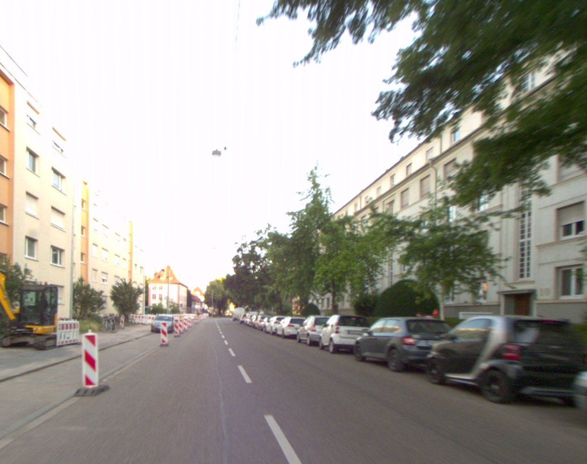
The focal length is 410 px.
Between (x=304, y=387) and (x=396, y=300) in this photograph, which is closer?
(x=304, y=387)

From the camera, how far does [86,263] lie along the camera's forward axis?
3981cm

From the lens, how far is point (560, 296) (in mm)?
24314

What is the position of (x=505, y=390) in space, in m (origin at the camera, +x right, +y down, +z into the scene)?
(3.43, 2.67, 7.33)

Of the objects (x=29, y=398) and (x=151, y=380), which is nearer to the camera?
(x=29, y=398)

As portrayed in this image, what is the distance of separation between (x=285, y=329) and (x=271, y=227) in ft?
113

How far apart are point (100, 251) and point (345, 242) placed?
28.2 metres

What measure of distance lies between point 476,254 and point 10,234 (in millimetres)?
23588

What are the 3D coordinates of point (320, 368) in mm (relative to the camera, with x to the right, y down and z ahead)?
(737, 3940, 11882)

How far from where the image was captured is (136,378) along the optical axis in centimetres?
960

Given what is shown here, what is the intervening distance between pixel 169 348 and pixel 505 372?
14.6 metres

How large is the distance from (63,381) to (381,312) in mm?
23282

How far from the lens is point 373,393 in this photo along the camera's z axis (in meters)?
8.20

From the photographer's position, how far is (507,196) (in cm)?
2915

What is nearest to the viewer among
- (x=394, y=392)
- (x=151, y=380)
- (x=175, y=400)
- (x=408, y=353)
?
(x=175, y=400)

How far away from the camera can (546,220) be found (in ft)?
84.6

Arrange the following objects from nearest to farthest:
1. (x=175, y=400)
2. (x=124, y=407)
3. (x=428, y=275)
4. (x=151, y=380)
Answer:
(x=124, y=407)
(x=175, y=400)
(x=151, y=380)
(x=428, y=275)

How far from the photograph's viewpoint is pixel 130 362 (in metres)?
12.7

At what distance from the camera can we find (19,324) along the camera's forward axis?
13.9 metres

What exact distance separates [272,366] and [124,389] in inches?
198

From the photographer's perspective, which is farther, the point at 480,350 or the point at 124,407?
the point at 480,350

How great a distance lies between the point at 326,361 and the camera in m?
14.0

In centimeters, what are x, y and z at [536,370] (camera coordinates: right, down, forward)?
(379, 228, 724)
